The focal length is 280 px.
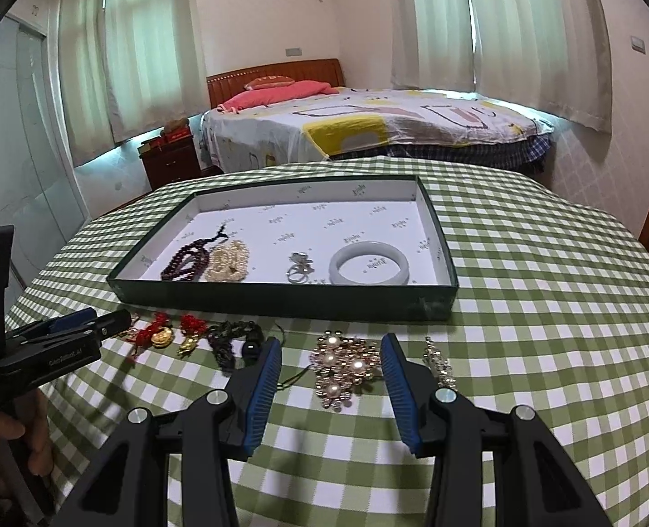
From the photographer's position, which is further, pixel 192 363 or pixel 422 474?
pixel 192 363

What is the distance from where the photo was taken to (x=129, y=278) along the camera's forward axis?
260 mm

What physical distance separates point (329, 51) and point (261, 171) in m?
2.704

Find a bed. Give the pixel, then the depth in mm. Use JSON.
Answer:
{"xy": [360, 123], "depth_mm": 599}

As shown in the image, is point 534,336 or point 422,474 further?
point 534,336

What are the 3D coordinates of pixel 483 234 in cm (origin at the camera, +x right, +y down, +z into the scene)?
(17.6, -3.4, 27.2)

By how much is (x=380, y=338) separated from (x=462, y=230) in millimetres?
174

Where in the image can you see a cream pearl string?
(229, 262)

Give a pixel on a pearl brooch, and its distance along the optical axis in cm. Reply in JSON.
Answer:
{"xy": [345, 368], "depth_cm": 15.9}

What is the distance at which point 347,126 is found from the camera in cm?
58.9

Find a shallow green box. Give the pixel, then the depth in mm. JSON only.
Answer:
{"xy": [288, 302], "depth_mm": 196}

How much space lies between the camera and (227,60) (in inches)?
76.03

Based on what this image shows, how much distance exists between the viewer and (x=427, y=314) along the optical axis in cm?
18.4

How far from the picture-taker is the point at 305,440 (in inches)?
5.19

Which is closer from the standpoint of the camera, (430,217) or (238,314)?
(238,314)

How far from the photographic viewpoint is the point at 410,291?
17.2 cm

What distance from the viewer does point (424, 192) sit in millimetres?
287

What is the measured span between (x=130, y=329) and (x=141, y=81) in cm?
250.0

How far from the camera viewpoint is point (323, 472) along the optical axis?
0.115 metres

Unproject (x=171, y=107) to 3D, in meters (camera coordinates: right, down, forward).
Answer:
(-1.309, -1.352, 1.836)

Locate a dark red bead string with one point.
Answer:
[185,258]

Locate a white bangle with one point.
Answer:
(367, 263)

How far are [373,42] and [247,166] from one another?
1950mm
